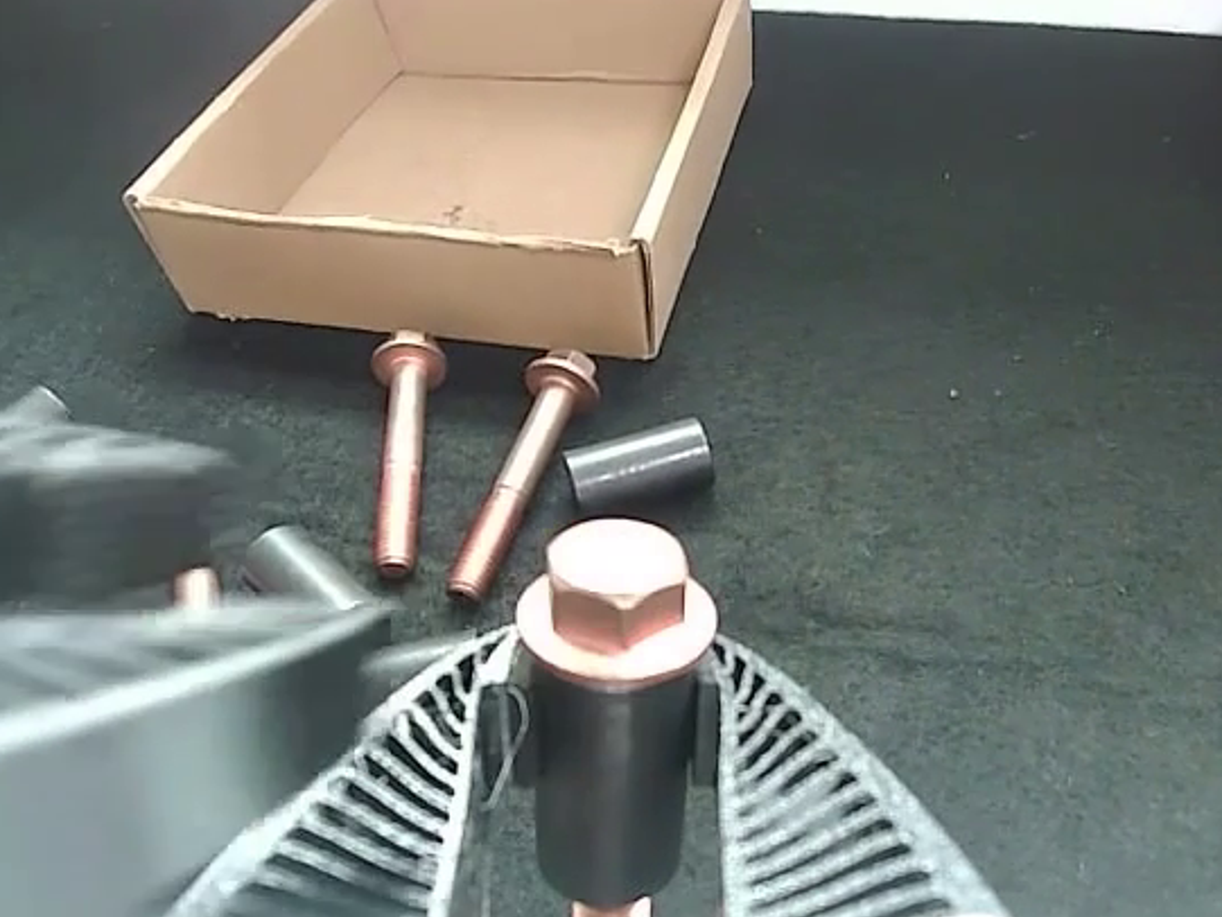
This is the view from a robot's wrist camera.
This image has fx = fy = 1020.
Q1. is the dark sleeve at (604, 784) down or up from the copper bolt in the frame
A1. down

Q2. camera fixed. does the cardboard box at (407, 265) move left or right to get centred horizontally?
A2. right

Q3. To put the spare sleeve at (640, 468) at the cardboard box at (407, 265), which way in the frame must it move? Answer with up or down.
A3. up

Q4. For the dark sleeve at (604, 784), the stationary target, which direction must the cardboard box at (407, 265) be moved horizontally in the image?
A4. right

